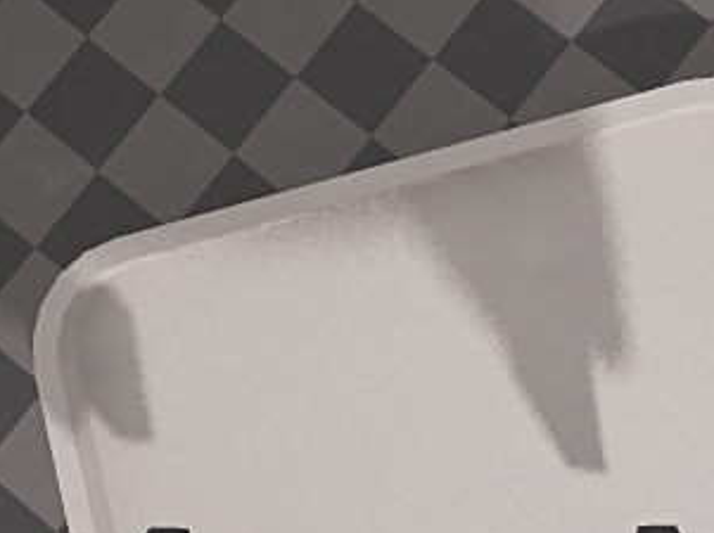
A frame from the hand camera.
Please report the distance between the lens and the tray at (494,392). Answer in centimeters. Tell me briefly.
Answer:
The distance from the camera to the tray at (494,392) is 19.3 cm.
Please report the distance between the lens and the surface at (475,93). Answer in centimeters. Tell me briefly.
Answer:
The distance from the camera to the surface at (475,93) is 19.9 cm.
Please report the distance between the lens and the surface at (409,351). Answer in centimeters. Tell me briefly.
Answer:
The distance from the camera to the surface at (409,351) is 19.6 cm.
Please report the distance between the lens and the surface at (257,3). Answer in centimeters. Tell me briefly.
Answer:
The distance from the camera to the surface at (257,3) is 20.7 cm.
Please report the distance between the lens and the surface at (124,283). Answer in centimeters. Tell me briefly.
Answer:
The distance from the camera to the surface at (124,283) is 20.6 cm.
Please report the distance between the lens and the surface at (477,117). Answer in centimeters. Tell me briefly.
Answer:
The distance from the camera to the surface at (477,117) is 19.8 cm.
